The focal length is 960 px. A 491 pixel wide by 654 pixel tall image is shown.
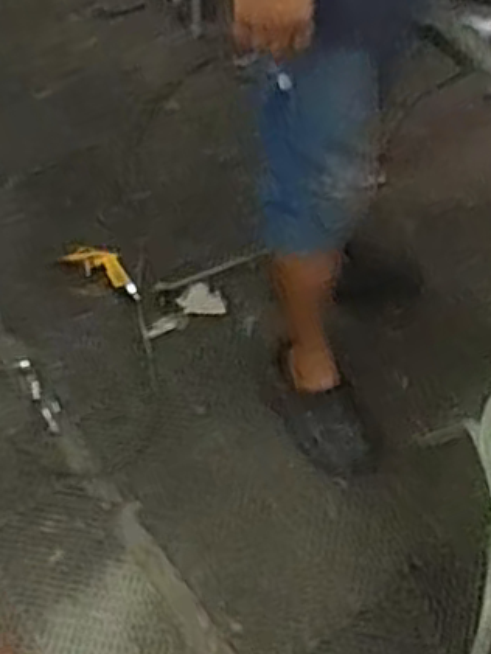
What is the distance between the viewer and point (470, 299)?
1.795 meters

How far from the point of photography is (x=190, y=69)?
2273mm

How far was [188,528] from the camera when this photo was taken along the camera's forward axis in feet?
5.411

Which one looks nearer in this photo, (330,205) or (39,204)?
(330,205)

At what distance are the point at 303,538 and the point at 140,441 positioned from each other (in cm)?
36.0

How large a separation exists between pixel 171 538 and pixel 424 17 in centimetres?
92.2

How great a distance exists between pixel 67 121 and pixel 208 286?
0.619 meters

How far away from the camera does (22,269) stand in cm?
199.2

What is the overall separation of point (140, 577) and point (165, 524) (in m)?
0.102

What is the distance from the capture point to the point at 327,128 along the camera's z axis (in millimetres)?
1312

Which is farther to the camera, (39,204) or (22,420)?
(39,204)

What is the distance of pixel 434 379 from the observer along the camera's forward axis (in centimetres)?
169.9

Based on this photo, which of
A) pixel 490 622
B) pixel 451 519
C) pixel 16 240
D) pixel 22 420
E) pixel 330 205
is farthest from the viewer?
pixel 16 240

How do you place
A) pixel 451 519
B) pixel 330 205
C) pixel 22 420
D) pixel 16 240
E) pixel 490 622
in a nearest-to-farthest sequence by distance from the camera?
1. pixel 490 622
2. pixel 330 205
3. pixel 451 519
4. pixel 22 420
5. pixel 16 240

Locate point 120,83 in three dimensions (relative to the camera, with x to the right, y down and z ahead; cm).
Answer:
(-29.1, -56.5, 233.4)

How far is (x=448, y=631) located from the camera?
146.7cm

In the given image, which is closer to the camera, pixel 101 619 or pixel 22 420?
pixel 101 619

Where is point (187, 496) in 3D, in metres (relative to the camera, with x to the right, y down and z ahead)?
(-0.103, 0.300, 1.679)

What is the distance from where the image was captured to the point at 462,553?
4.992ft

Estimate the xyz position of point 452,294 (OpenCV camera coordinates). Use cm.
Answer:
(39.3, -6.0, 181.8)

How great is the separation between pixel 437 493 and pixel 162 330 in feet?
2.094

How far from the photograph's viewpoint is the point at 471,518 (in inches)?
60.87

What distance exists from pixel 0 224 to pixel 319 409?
32.41 inches
